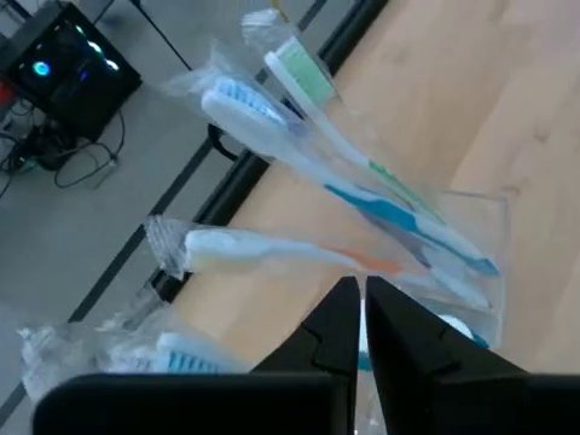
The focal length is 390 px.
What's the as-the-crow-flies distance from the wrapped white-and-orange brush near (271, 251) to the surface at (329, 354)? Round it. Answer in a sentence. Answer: The straight-line distance between the wrapped white-and-orange brush near (271, 251) and the surface at (329, 354) is 9 centimeters.
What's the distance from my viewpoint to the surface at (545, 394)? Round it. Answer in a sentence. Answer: The surface at (545, 394) has a depth from the camera of 3 centimeters.
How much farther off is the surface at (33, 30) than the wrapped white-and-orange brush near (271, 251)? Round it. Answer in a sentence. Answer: The extra depth of the surface at (33, 30) over the wrapped white-and-orange brush near (271, 251) is 179 centimeters.
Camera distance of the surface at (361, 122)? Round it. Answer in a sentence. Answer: The distance from the camera to the surface at (361, 122) is 34 centimeters.
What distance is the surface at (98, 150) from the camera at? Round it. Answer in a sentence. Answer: The picture puts the surface at (98, 150) at a depth of 212 centimeters.
